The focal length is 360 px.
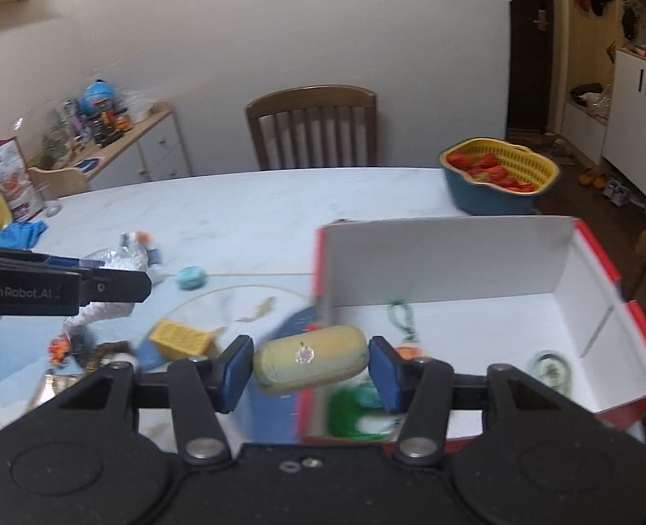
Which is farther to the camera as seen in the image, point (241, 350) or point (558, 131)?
point (558, 131)

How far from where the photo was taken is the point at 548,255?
0.343 meters

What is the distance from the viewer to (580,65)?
2037 millimetres

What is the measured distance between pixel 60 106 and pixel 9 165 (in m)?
0.424

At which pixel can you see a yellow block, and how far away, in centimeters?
(182,341), 34.9 centimeters

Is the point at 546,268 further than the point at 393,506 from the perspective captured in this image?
Yes

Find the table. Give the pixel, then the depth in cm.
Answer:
[271,209], 58.7 cm

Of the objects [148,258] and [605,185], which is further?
[605,185]

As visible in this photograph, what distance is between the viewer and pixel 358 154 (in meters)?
1.280

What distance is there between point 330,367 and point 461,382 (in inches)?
2.39

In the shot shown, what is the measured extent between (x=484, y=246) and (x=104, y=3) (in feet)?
4.992

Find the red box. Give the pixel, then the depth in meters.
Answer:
(466, 268), 0.363 meters

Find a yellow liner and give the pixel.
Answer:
(498, 181)

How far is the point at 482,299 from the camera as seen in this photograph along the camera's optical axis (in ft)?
1.269

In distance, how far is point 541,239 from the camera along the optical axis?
33.2cm

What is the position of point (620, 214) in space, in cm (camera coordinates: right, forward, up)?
(186.6, 168.4, 29.3)

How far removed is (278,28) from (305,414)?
4.073 feet

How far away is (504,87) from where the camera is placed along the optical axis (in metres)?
1.114

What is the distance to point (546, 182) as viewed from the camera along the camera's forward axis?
0.445m

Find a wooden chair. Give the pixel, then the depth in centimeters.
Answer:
(314, 127), 125.2 centimeters

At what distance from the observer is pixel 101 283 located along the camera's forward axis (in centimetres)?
13.9

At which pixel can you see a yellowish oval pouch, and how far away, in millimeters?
(310,363), 135 millimeters

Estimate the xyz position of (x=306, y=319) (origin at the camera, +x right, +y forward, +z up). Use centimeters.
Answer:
(-1.8, 40.1, -6.3)
